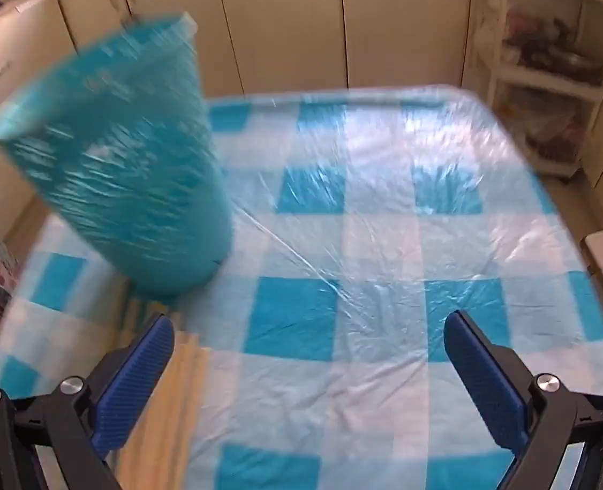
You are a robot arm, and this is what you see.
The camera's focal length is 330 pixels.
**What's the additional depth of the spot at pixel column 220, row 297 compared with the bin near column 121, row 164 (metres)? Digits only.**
0.088

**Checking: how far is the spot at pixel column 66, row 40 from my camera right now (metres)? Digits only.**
0.873

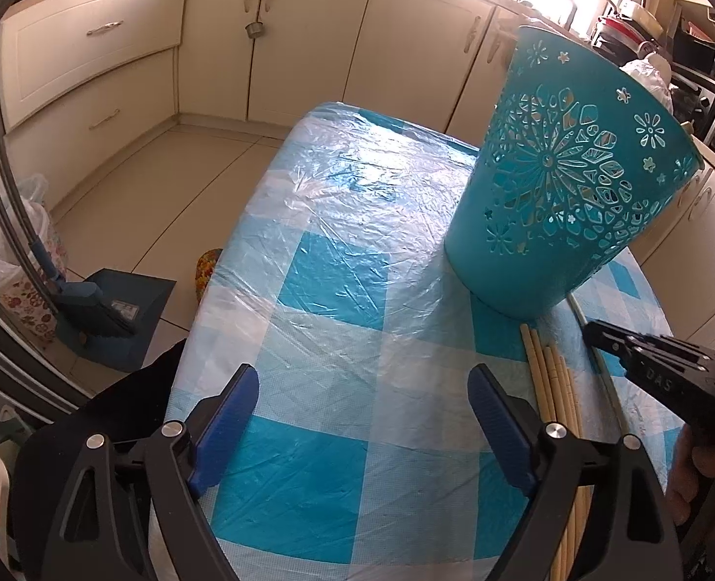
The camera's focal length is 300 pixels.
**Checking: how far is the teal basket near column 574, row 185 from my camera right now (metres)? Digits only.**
0.102

